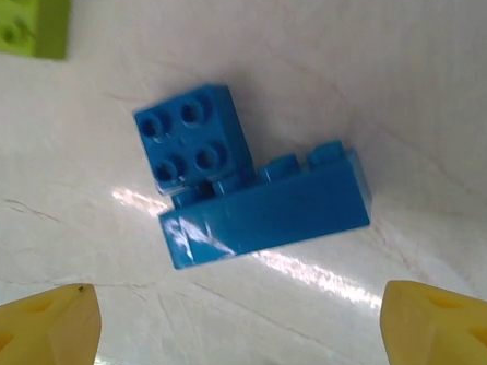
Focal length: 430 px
Quick check: width of the small blue studded plastic brick @ (191, 136)?
3 cm wide.
